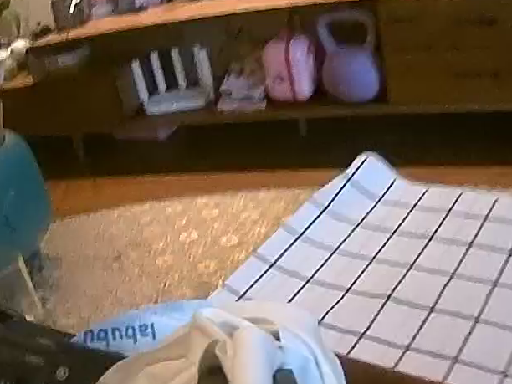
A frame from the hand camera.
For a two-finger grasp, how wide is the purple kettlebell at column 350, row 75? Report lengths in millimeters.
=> 146 mm
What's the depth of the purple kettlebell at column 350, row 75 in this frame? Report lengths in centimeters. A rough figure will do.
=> 169 cm
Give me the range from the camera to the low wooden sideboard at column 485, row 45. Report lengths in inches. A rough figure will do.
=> 59 in
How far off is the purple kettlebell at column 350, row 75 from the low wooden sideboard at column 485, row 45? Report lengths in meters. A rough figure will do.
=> 0.39 m
